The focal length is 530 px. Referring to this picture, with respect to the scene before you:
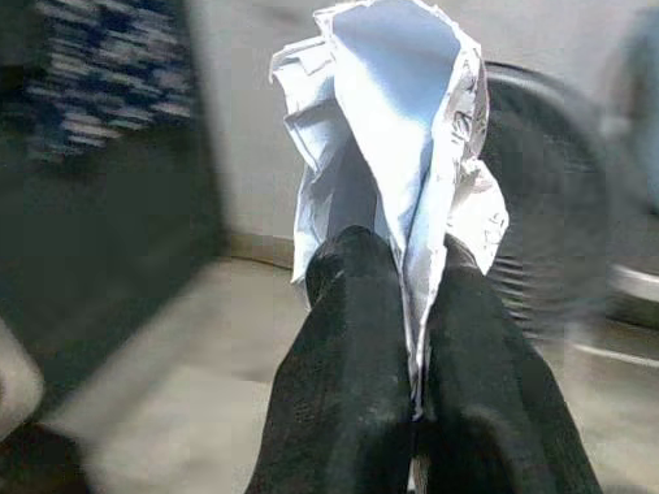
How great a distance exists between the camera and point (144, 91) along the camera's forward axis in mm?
1102

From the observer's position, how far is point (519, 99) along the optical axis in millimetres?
372

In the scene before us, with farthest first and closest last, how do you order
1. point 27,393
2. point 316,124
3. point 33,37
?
point 33,37 > point 27,393 > point 316,124

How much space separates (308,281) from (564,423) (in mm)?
43

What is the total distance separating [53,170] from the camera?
1.010 meters

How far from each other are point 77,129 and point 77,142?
0.92 inches

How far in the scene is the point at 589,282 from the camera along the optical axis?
39.3 cm

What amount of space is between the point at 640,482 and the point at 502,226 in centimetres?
97.4

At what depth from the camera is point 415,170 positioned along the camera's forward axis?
0.086 m

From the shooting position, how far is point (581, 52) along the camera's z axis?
991 mm

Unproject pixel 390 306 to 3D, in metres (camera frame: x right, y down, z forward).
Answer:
(0.008, 0.007, 0.067)

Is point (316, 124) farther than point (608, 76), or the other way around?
point (608, 76)

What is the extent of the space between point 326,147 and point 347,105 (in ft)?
0.062

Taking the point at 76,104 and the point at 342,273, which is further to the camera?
the point at 76,104

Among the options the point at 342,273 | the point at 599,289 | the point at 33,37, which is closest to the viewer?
the point at 342,273

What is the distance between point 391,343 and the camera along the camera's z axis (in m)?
0.062

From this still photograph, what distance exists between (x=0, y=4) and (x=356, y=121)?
92.7 centimetres

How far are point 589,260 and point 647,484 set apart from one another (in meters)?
0.699

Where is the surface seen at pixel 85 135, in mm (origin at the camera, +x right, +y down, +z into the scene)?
(-448, -205, 989)

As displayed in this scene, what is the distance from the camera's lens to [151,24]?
1063mm

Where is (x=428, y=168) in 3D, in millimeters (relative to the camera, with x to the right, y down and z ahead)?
(16, -13, 84)

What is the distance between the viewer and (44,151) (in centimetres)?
94.3

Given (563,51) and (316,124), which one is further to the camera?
(563,51)
